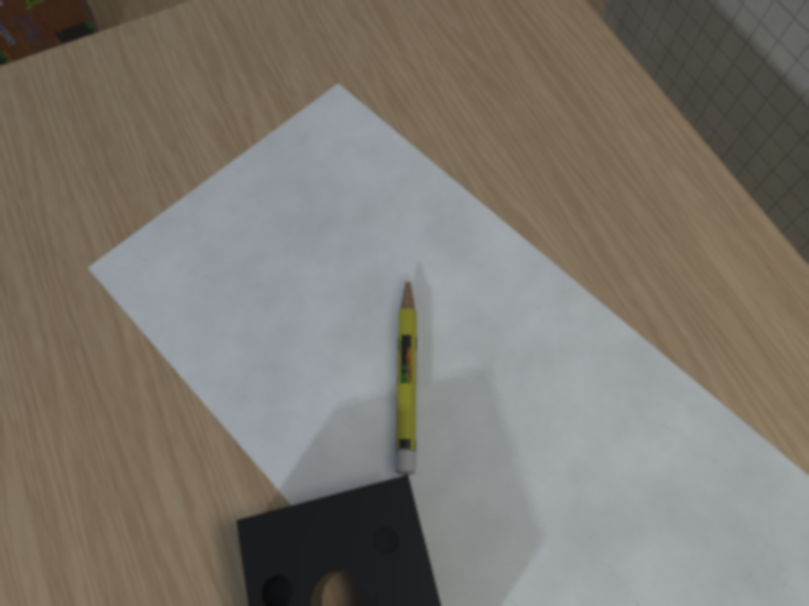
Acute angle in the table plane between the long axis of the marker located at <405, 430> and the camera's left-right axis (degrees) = 89
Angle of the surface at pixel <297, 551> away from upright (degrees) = 90
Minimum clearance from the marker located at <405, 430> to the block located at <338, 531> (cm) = 0.6
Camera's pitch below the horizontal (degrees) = 67
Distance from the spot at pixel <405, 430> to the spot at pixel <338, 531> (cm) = 8.0
